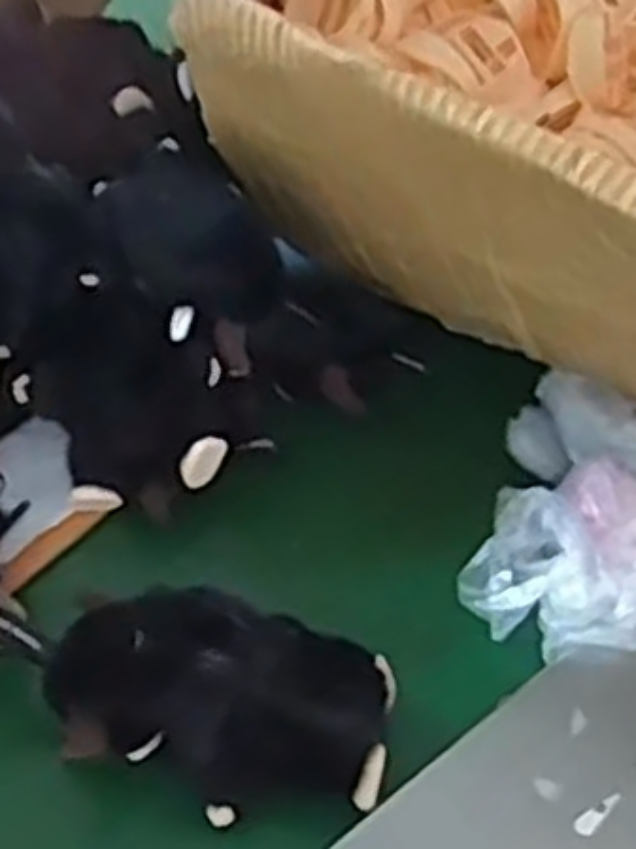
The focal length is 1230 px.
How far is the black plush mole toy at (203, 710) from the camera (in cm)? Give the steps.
Edge pixels: (49, 654), (385, 780)
Real size ≈ 14.4 cm
Apparent size = sqrt((385 - 49)^2 + (780 - 654)^2) = 359 px
Depth = focal length * real size / apparent size = 1230 * 14.4 / 359 = 49.3 cm
